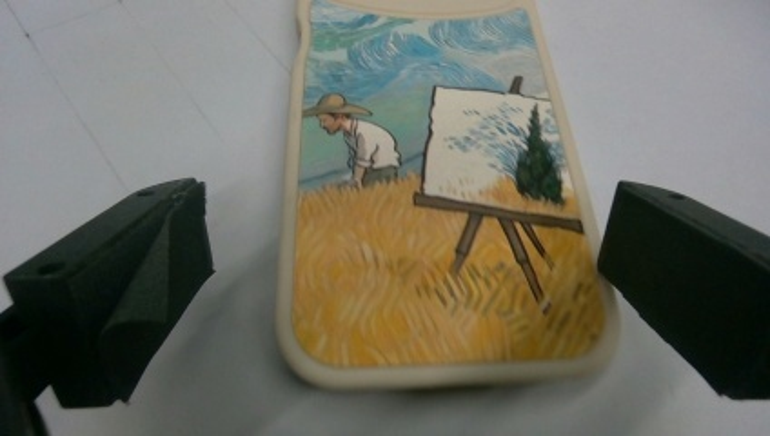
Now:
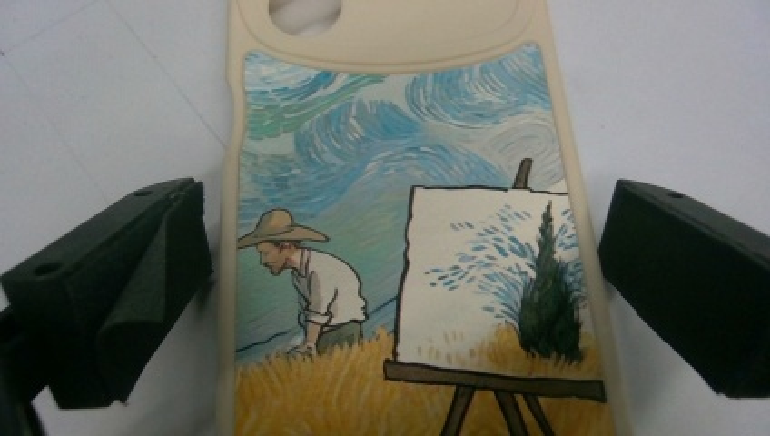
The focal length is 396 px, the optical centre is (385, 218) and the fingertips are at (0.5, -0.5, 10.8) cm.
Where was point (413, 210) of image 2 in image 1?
[435, 100]
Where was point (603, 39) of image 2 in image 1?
[574, 20]
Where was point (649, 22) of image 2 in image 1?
[608, 13]
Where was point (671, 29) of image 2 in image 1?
[625, 18]
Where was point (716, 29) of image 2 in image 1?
[659, 21]
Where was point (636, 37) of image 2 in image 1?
[599, 21]
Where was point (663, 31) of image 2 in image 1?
[620, 19]
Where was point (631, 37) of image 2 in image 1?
[595, 21]
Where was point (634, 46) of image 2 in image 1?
[598, 26]
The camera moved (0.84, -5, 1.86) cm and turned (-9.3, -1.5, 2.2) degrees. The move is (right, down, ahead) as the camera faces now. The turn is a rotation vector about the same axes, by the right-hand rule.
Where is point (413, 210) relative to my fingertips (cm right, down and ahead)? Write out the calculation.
Same point in image 1: (435, 100)
Lens distortion: small
Without the rotation = (435, 100) rotated by (9.3, 1.5, -2.2) degrees = (443, 23)
Disparity in y = 23 - 210 = -187 px
Pixels from centre = 23 - 218 = -195 px
Depth = (focal length * move down - pixels from centre * move ahead) / disparity = (396 * (-5) - (-195) * 1.86) / (-187) = (-1980 - (-362.7)) / (-187) = -1617.3 / (-187) = 8.6 cm
Right of the camera = (x - centre x) * depth / focal length = (413 - 385) * 8.6 / 396 = 0.6 cm
Down from the camera = (y - centre y) * depth / focal length = (210 - 218) * 8.6 / 396 = -0.2 cm
From the fingertips = (right, down, depth) - fingertips = (0.6, -0.2, 8.6) - (0.5, -0.5, 10.8) = (0.1, 0.3, -2.2) cm
Would closing now pinch that exact spot? yes
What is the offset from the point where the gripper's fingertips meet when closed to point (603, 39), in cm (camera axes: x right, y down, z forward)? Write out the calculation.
Same point in image 1: (574, 20)
Lens distortion: small
Without the rotation = (574, 20) rotated by (9.3, 1.5, -2.2) degrees = (598, -80)
Disparity in y = -80 - 39 = -119 px
Pixels from centre = -80 - 218 = -298 px
Depth = (focal length * move down - pixels from centre * move ahead) / disparity = (396 * (-5) - (-298) * 1.86) / (-119) = (-1980 - (-554.28)) / (-119) = -1425.72 / (-119) = 12.0 cm
Right of the camera = (x - centre x) * depth / focal length = (603 - 385) * 12.0 / 396 = 6.6 cm
Down from the camera = (y - centre y) * depth / focal length = (39 - 218) * 12.0 / 396 = -5.4 cm
From the fingertips = (right, down, depth) - fingertips = (6.6, -5.4, 12.0) - (0.5, -0.5, 10.8) = (6.1, -4.9, 1.2) cm
Would closing now pinch that exact spot? no
